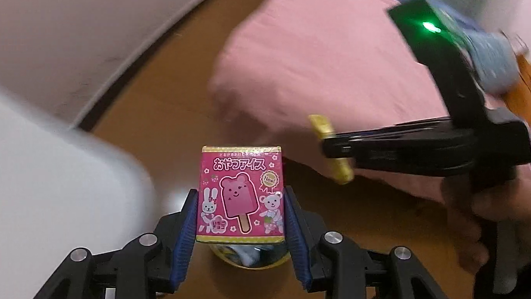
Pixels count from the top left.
> how wide the pink box is?
0.041m
> Estimate the camera's range to the pink box.
0.116m
